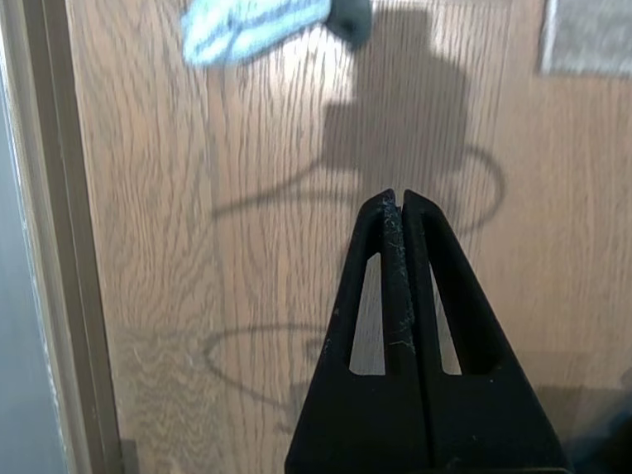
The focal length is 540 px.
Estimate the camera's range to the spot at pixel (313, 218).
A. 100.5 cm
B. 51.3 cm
B.
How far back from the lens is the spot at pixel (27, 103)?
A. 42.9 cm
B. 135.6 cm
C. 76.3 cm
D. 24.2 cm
A.
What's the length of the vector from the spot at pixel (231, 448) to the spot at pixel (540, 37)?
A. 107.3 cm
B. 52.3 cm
B.
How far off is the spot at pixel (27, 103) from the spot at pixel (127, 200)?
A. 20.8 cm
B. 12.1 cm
B.
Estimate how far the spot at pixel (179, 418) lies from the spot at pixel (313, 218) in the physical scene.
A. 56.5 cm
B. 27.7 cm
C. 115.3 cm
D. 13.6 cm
B.
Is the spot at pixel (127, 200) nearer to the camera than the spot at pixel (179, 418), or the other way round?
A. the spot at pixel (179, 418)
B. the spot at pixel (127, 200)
B.
